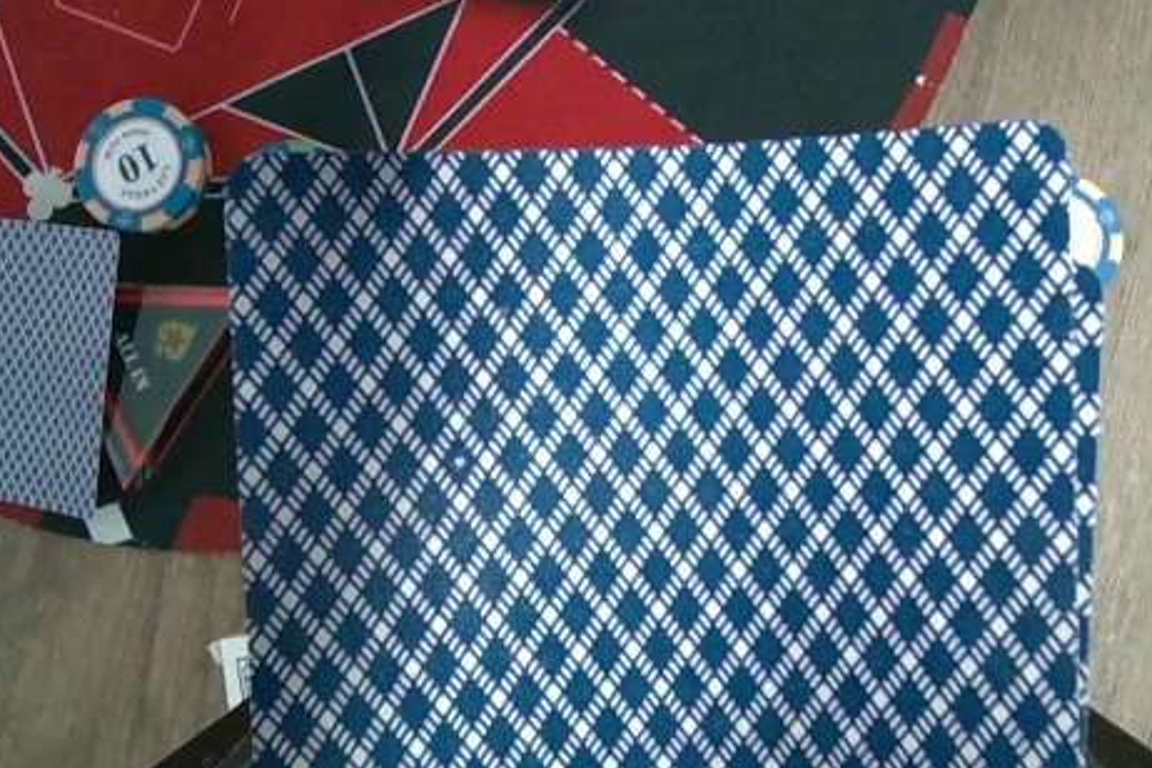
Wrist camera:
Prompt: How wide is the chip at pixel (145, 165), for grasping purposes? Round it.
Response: About 4 centimeters.

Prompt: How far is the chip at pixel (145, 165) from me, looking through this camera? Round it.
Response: About 29 centimeters.

